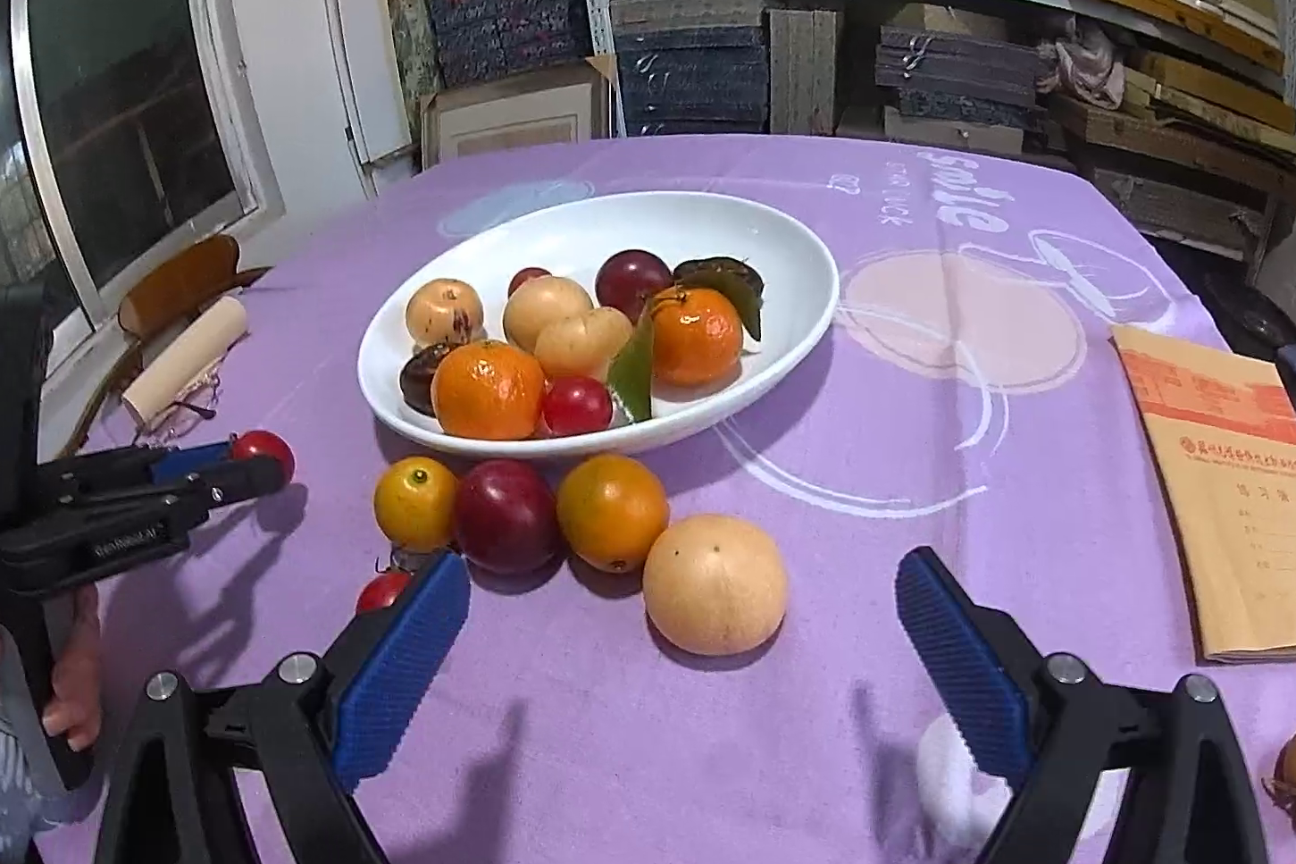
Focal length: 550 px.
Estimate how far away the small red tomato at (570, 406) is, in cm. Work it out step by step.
Actual size ≈ 2.8 cm
Edge pixels: (542, 406), (612, 406)
Size in pixels = 612 - 542 = 70 px
Depth = focal length * actual size / size in pixels = 550 * 2.8 / 70 = 22.0 cm
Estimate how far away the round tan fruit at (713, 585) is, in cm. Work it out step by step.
Actual size ≈ 4.2 cm
Edge pixels: (643, 585), (787, 585)
Size in pixels = 787 - 643 = 144 px
Depth = focal length * actual size / size in pixels = 550 * 4.2 / 144 = 16.0 cm
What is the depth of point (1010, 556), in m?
0.170
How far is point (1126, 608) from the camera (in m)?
0.141
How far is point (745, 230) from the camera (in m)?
0.331
